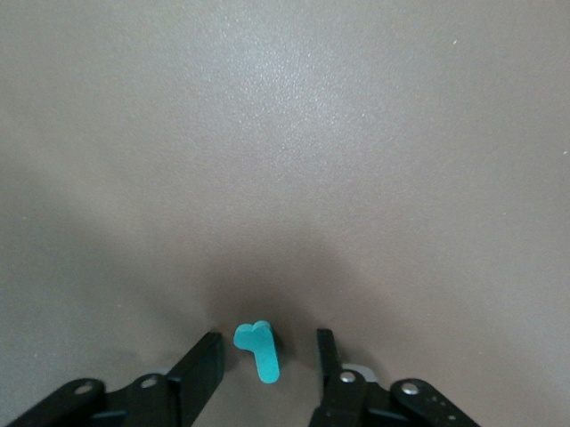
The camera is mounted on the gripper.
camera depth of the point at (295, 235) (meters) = 0.150
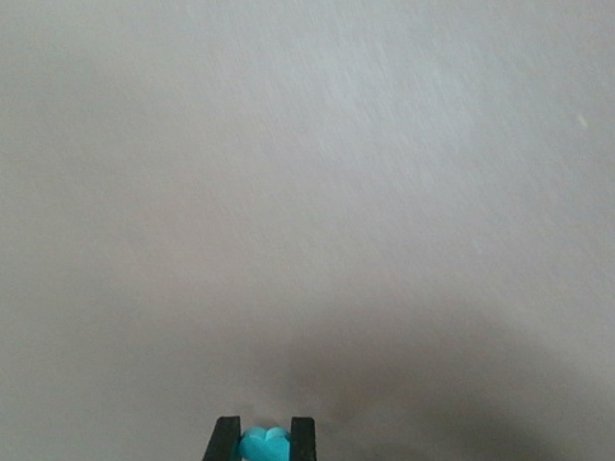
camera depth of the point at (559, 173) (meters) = 0.160
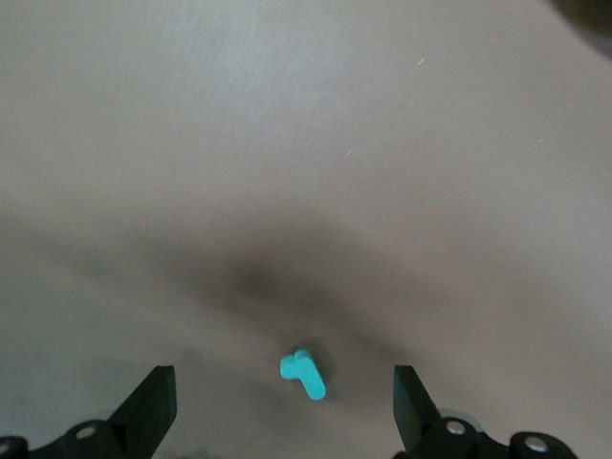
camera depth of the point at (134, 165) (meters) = 0.161
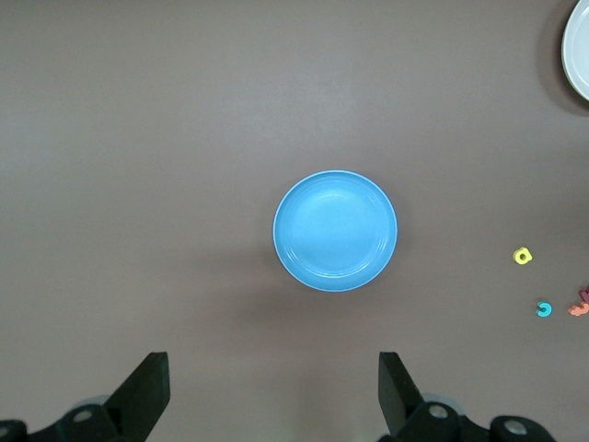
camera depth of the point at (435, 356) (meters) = 0.627
